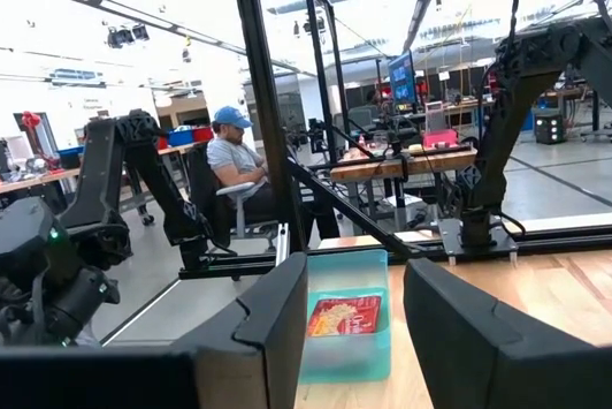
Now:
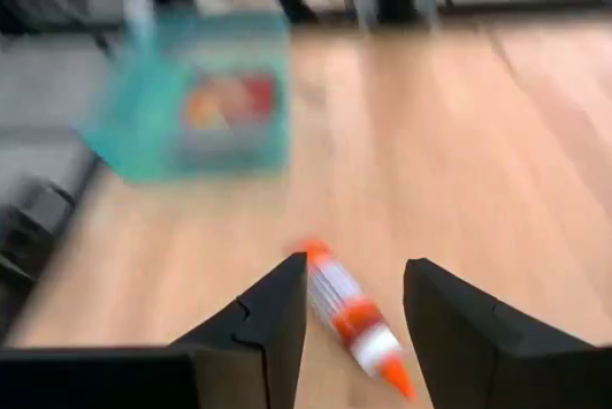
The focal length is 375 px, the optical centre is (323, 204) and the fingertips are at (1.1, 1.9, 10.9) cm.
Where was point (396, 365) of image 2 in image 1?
out of view
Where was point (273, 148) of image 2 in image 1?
[378, 360]
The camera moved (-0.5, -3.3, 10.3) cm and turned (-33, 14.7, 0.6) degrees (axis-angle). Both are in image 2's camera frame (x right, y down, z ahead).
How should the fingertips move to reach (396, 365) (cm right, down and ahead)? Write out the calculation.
In image 1: out of view, so can't triangulate
Estimated depth: about 22.4 cm
Right of the camera = (x - centre x) * depth / focal length = (396 - 323) * 22.4 / 375 = 4.4 cm
Down from the camera = (y - centre y) * depth / focal length = (365 - 204) * 22.4 / 375 = 9.6 cm
From the fingertips = (right, down, depth) - fingertips = (4.4, 9.6, 22.4) - (1.1, 1.9, 10.9) = (3.3, 7.7, 11.5) cm
If I closed now, would that point be between the fingertips? no
